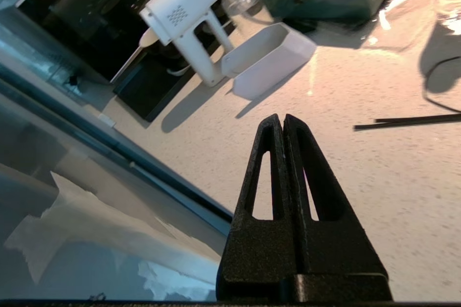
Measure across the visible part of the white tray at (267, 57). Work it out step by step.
Actual size: about 14.1 cm
Endpoints: (233, 81), (302, 34)
Size in pixels = sqrt((302 - 233)^2 + (81 - 34)^2) = 83 px
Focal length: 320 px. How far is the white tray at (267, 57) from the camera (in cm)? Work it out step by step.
Depth = focal length * actual size / size in pixels = 320 * 14.1 / 83 = 54.4 cm
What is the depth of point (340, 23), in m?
0.558
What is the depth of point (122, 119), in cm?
75.4
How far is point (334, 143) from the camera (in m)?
0.419
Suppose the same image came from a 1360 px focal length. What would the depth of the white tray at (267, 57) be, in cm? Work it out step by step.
Depth = focal length * actual size / size in pixels = 1360 * 14.1 / 83 = 231.0 cm
